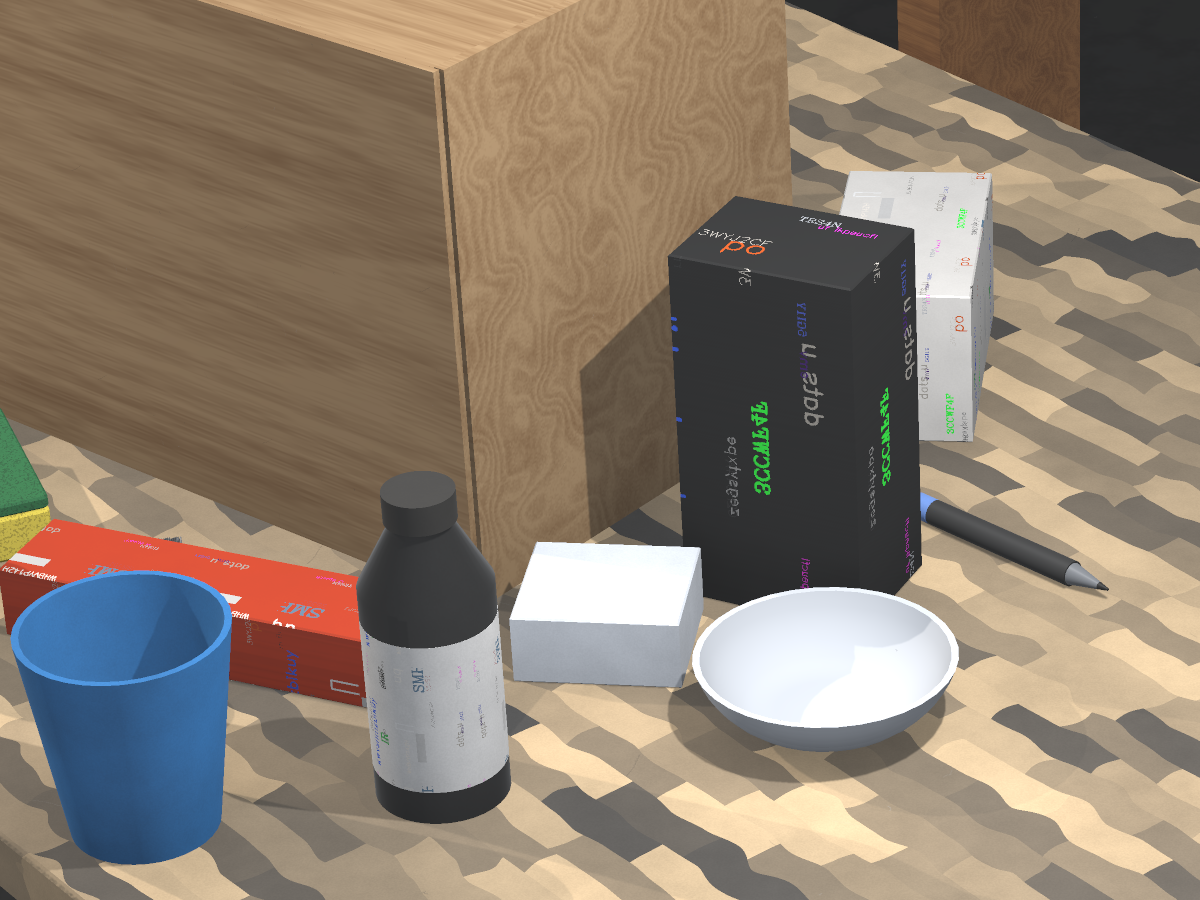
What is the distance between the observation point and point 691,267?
1.814m

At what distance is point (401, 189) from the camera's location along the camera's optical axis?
5.960 feet

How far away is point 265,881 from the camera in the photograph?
5.645 feet

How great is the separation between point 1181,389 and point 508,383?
356 millimetres

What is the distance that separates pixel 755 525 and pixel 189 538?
274mm

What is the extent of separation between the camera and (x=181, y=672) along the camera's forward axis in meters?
1.687

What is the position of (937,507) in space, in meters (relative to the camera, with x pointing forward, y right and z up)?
(1.929, 0.150, -0.026)

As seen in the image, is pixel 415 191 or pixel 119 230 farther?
pixel 119 230

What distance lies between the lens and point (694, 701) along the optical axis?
182.0cm

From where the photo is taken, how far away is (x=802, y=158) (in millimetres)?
2281

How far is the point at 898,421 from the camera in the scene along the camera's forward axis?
185.1 centimetres

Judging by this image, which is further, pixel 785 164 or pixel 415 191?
pixel 785 164

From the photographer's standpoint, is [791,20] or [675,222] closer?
[675,222]

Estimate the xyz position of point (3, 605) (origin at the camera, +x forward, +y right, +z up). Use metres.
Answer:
(1.890, -0.261, -0.068)

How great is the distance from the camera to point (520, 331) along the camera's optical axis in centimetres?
186.2

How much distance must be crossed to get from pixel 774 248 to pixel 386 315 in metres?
0.172

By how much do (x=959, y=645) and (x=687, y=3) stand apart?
11.96 inches
